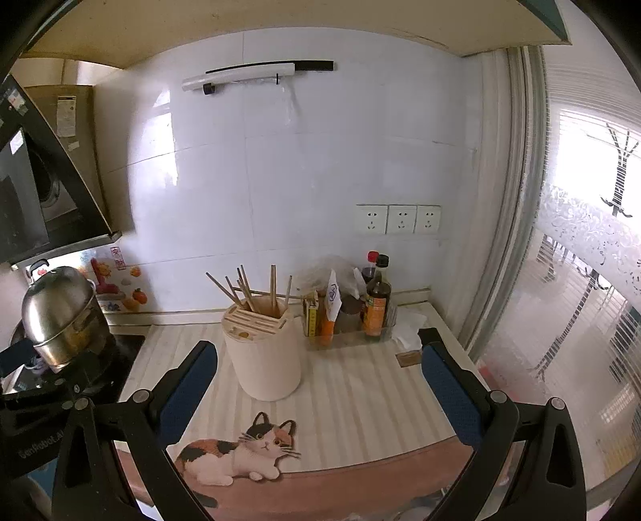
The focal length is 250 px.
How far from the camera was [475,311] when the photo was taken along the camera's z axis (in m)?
0.691

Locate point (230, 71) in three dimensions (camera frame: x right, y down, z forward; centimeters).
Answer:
(-19.3, -44.6, 38.2)

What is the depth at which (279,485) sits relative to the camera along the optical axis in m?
0.346

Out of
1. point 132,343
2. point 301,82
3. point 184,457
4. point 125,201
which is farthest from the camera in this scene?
point 132,343

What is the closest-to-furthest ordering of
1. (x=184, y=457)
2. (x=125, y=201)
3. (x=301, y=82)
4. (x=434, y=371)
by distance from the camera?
(x=434, y=371)
(x=184, y=457)
(x=301, y=82)
(x=125, y=201)

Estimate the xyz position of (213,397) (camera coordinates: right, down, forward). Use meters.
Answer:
(-0.263, 0.309, 0.525)

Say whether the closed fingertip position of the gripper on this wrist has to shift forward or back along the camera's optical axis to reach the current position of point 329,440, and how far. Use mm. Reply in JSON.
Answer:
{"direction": "forward", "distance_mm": 310}

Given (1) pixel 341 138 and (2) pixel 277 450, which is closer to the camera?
(2) pixel 277 450

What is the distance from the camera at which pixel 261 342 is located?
432 millimetres

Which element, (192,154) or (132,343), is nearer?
(192,154)

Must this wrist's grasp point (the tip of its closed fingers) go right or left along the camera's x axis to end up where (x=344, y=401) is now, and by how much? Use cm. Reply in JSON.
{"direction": "right", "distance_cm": 6.0}

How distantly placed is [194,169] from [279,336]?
0.453 meters

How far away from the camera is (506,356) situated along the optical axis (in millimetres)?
572

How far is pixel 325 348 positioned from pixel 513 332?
0.577 m

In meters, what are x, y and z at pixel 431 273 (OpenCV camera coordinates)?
(0.389, -0.001, 0.791)

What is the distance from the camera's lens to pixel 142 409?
5.8cm

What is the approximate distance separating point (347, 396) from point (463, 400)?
528 mm

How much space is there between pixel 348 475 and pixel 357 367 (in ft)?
0.968

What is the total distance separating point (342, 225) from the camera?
2.172 feet

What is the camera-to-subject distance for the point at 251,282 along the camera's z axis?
2.361 feet

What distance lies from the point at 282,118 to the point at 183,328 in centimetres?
70.7

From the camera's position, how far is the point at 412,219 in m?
0.674

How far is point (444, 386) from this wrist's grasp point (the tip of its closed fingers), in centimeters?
6.8

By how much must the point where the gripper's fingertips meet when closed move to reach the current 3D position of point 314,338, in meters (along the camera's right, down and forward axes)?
(-0.013, 0.137, 0.525)

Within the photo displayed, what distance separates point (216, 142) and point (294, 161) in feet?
0.657

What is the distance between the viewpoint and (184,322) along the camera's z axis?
2.458ft

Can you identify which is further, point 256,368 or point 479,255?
point 479,255
